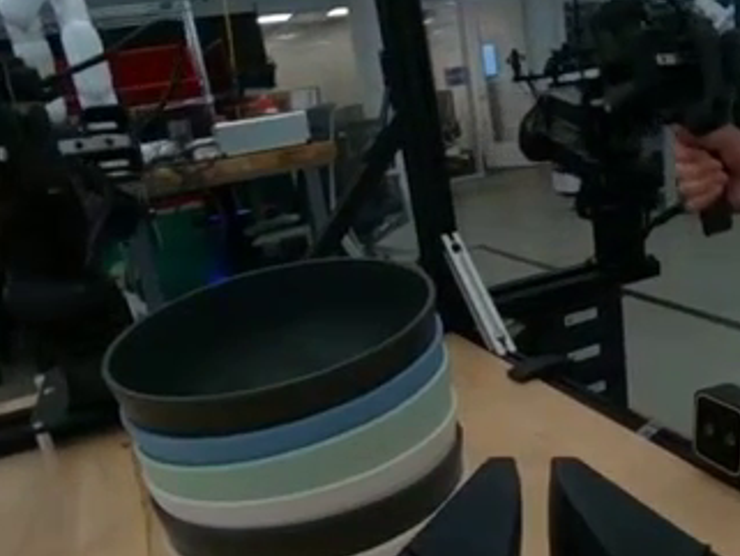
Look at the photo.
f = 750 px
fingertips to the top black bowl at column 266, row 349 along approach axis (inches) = 11
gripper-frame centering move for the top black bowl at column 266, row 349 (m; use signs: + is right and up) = (-0.12, -0.07)
